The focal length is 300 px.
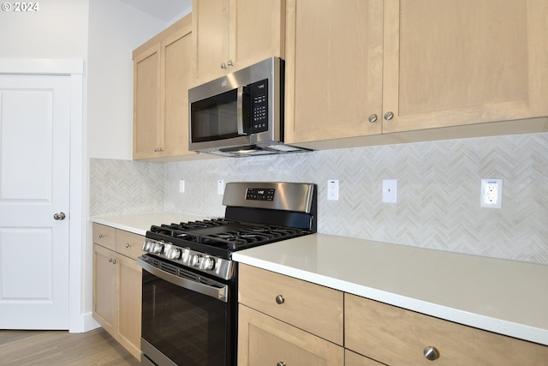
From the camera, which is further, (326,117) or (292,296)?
(326,117)

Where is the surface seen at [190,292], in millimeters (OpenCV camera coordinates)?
(-388, 510, 1416)

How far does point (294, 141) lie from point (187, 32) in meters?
1.28

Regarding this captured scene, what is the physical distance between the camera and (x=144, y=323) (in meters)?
1.75

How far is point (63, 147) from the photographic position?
2.45 metres

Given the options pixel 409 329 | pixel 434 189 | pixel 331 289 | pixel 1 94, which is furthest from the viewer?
pixel 1 94

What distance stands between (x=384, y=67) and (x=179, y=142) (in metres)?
1.48

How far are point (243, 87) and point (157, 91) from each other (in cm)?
112

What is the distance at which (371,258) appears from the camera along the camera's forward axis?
115 centimetres

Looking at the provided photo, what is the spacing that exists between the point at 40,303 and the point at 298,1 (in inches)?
113

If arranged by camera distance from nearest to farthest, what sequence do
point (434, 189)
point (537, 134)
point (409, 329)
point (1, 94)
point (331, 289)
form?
point (409, 329)
point (331, 289)
point (537, 134)
point (434, 189)
point (1, 94)

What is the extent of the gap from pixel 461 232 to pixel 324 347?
74cm

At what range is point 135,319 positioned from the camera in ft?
6.25

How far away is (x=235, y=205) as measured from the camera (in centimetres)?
206

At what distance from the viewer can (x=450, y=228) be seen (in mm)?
1268

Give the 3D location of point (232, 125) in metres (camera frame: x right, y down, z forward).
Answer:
(-0.23, -0.31, 1.67)

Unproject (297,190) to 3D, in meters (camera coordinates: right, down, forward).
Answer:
(0.13, 0.04, 1.73)

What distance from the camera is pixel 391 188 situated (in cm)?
143

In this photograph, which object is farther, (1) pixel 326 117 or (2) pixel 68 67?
(2) pixel 68 67

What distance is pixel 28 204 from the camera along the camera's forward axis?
242 cm

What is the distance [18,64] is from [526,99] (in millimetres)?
3209

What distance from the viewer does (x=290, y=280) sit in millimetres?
1029

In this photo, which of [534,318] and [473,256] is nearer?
[534,318]
